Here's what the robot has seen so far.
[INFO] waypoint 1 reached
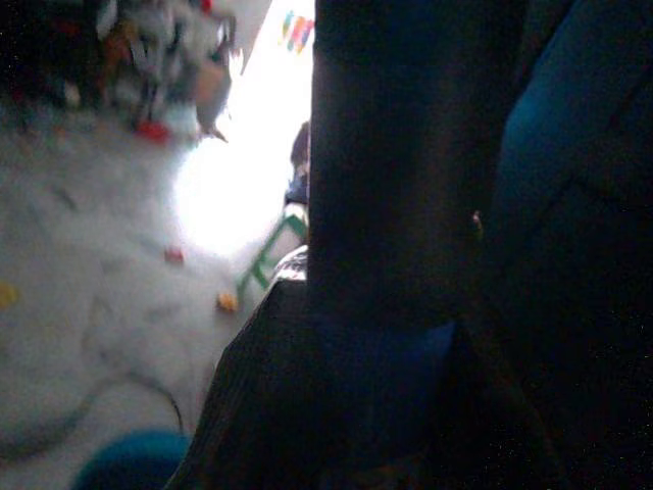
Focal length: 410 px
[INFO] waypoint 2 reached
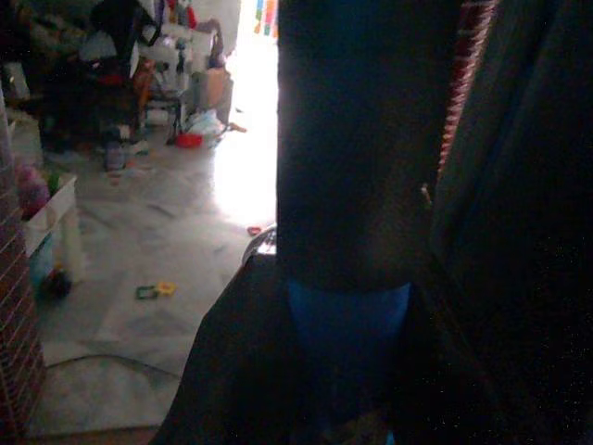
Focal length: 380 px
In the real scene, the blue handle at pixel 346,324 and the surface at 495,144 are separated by 0.840 m, point to point.
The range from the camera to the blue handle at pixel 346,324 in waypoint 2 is 0.060 m.
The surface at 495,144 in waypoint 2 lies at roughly 0.776 m from the camera.
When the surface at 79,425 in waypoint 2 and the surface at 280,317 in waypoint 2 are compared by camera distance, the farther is the surface at 79,425 in waypoint 2.
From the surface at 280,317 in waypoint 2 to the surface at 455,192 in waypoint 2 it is 0.845 m.
